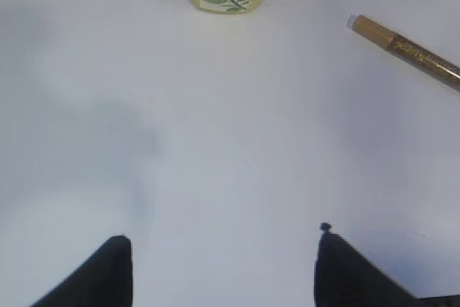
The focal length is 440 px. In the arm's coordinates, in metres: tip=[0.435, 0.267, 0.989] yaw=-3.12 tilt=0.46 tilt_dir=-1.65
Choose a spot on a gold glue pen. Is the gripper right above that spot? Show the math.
Gold glue pen: pixel (424, 59)
Going straight down, the gripper lands at: (206, 217)
Error right in the picture ≈ 0.172 m
Error up in the picture ≈ 0.127 m
Picture right, in the arm's axes = (cos(yaw), sin(yaw)) = (cos(-3.12), sin(-3.12)) = (-1.000, -0.022)
Picture up, in the arm's axes = (-sin(yaw), cos(yaw)) = (0.022, -1.000)
Move = error right * picture right + error up * picture up = 0.172 * (-1.000, -0.022) + 0.127 * (0.022, -1.000) = (-0.169, -0.131) m
Goal = tip + move = (0.435, 0.267) + (-0.169, -0.131) = (0.266, 0.136) m
Distance to move = sqrt((-0.169)^2 + (-0.131)^2) = 0.214 m
Lined up (within 0.02 m)? 0.214 >= 0.02, so no
